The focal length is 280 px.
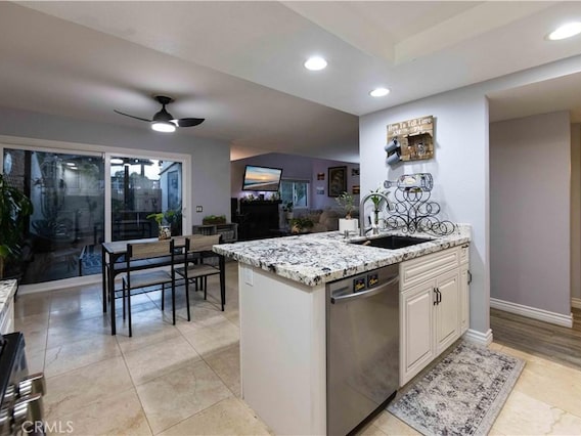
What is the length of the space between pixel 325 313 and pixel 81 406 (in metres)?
1.63

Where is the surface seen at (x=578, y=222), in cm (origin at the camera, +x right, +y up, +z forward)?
(312, -5, 325)

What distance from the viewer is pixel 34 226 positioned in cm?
380

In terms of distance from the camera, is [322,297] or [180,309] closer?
[322,297]

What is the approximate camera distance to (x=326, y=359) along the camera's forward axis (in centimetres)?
131

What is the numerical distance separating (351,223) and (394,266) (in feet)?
2.80

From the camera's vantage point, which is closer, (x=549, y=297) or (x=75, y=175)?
(x=549, y=297)

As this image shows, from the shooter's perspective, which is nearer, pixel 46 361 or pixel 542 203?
pixel 46 361

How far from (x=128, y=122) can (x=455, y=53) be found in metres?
4.14

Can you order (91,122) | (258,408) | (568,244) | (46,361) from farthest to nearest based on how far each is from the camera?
(91,122) > (568,244) > (46,361) > (258,408)

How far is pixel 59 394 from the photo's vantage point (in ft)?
5.76

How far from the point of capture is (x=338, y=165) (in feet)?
36.1

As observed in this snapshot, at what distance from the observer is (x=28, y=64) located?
2375 millimetres

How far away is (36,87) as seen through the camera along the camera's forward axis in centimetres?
284

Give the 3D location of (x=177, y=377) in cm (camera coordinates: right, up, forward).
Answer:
(-80, -113, 198)

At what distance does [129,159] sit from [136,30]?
345 cm

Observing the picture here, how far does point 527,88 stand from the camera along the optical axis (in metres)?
2.35

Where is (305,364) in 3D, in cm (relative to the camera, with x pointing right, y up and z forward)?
(6, -67, 131)

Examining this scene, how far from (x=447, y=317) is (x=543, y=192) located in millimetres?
1872

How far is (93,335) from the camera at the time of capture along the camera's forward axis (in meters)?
2.54

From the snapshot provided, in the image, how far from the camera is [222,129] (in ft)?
15.4

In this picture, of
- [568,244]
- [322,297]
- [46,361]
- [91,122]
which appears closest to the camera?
[322,297]

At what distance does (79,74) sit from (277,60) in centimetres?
198
